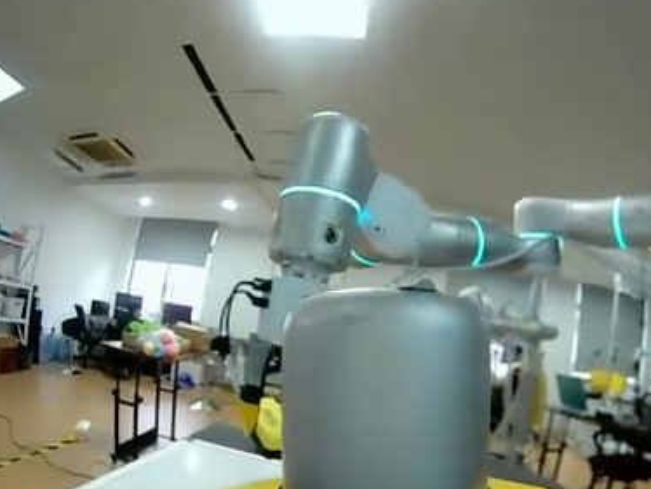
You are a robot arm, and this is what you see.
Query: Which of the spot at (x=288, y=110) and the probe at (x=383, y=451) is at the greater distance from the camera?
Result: spot at (x=288, y=110)
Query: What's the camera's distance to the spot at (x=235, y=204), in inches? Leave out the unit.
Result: 188.3
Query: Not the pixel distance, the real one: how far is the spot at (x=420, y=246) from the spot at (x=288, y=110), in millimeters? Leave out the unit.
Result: 2625
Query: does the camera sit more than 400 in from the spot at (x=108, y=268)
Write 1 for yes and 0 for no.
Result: 0
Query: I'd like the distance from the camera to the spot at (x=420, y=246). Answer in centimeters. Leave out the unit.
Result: 49.9
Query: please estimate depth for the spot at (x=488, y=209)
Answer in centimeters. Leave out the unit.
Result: 382.5
